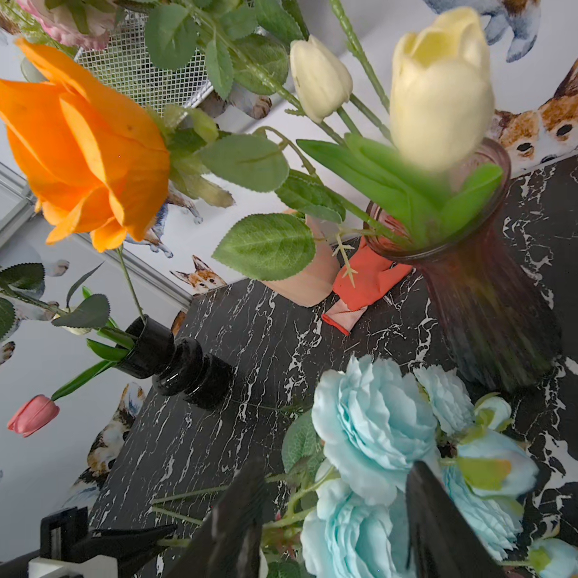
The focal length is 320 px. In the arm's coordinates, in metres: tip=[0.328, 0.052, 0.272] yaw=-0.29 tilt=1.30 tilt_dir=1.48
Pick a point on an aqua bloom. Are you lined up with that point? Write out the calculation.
Aqua bloom: at (372, 414)
Where the gripper would land, going straight down: (533, 574)
Gap right in the picture ≈ -0.023 m
Gap up in the picture ≈ 0.050 m
Picture right, in the arm's axes = (cos(yaw), sin(yaw)) = (cos(-0.29), sin(-0.29)) = (0.958, -0.286)
Picture up, in the arm's axes = (-sin(yaw), cos(yaw)) = (0.286, 0.958)
Move = gap right * picture right + gap up * picture up = -0.023 * (0.958, -0.286) + 0.050 * (0.286, 0.958) = (-0.008, 0.054) m
New position = tip + move = (0.328, 0.052) + (-0.008, 0.054) = (0.320, 0.106) m
Distance to move = sqrt((-0.008)^2 + 0.054^2) = 0.055 m
Lined up (within 0.02 m)? 0.055 >= 0.02, so no
